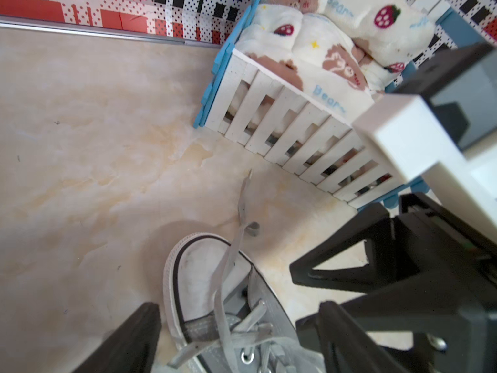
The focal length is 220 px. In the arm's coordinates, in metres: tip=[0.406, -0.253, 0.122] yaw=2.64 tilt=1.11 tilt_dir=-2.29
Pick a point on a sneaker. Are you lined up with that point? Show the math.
Sneaker: pixel (232, 330)
Going straight down, the gripper lands at: (193, 328)
Gap right in the image: about 0.028 m
Gap up in the image: about -0.001 m
Image right, in the arm's axes = (cos(yaw), sin(yaw)) = (cos(2.64), sin(2.64)) = (-0.877, 0.481)
Image up, in the arm's axes = (-sin(yaw), cos(yaw)) = (-0.481, -0.877)
Move = gap right * image right + gap up * image up = 0.028 * (-0.877, 0.481) + (-0.001) * (-0.481, -0.877) = (-0.024, 0.014) m
New position = tip + move = (0.406, -0.253) + (-0.024, 0.014) = (0.382, -0.239) m
Distance to move = sqrt((-0.024)^2 + 0.014^2) = 0.028 m
Lined up (within 0.02 m)? 0.028 >= 0.02, so no
